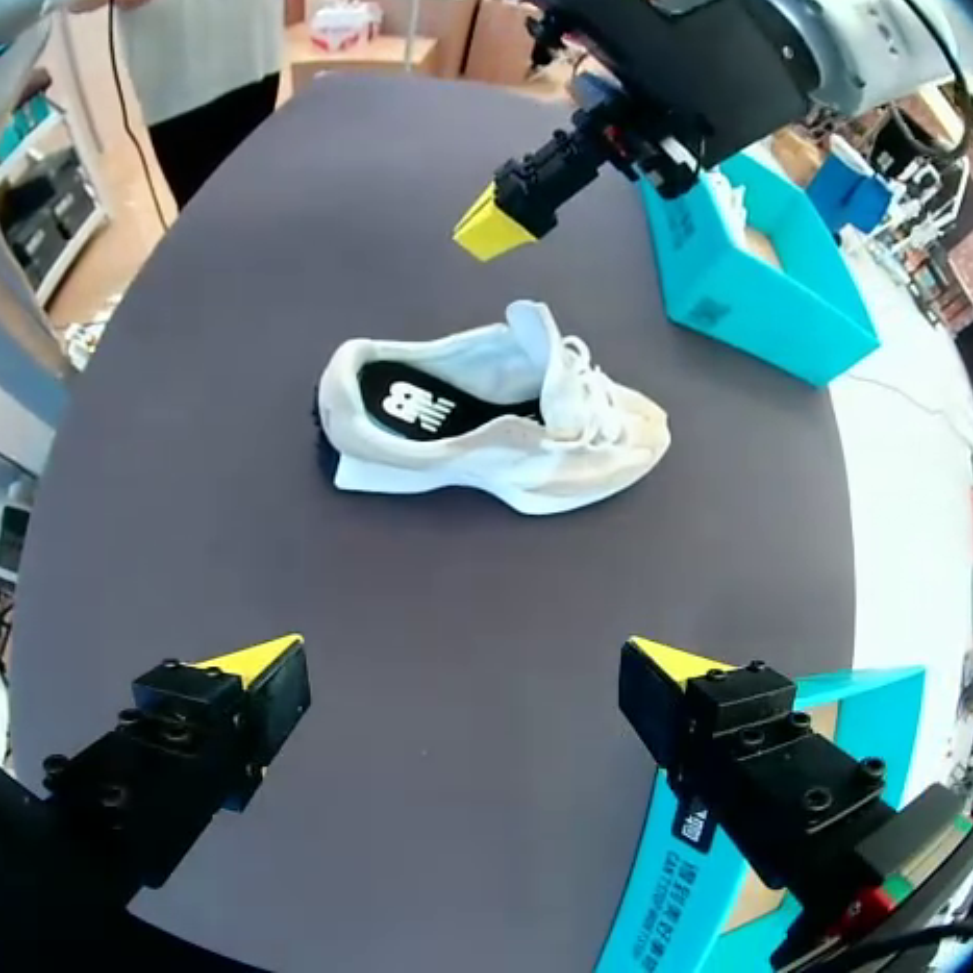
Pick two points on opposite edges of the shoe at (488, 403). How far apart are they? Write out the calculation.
Physical size ≈ 14.1 cm
Opposite edges: (471, 329), (513, 508)
Size in pixels = √((513 - 471)² + (508 - 329)²) = 184 px
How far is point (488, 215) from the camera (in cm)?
17.1
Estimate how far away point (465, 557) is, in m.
0.34
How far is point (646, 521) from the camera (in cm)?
37.9
